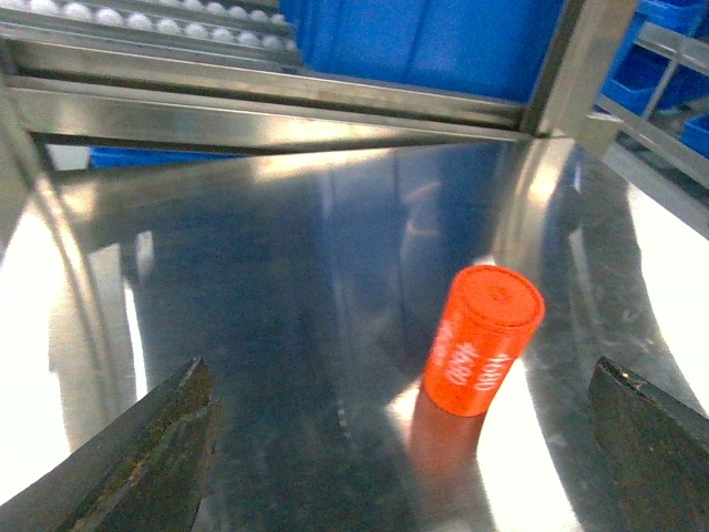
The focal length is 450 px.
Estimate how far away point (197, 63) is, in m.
0.46
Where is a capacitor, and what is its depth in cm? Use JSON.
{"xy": [484, 340], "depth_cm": 22.4}
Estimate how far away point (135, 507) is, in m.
0.07
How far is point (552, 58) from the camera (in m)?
0.54
